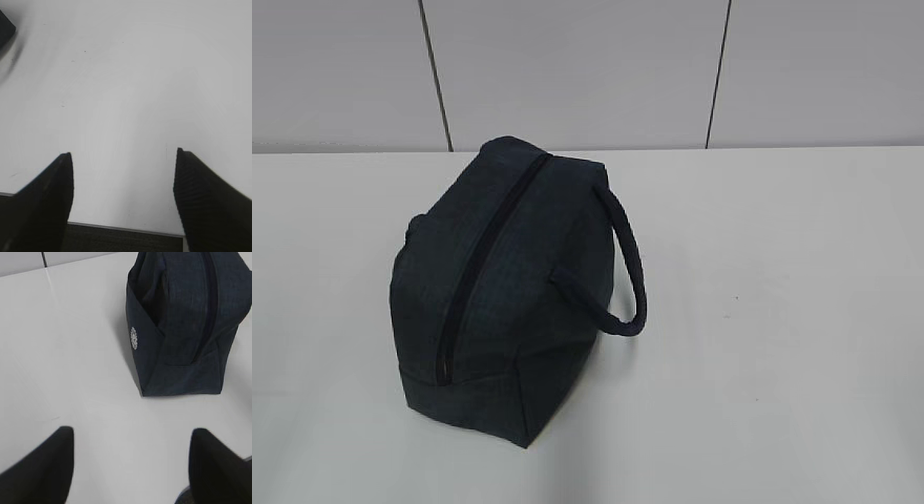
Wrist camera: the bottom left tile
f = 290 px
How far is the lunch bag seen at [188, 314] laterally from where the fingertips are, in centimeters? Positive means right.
+6.6
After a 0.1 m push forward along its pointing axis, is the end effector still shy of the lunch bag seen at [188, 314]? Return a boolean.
True
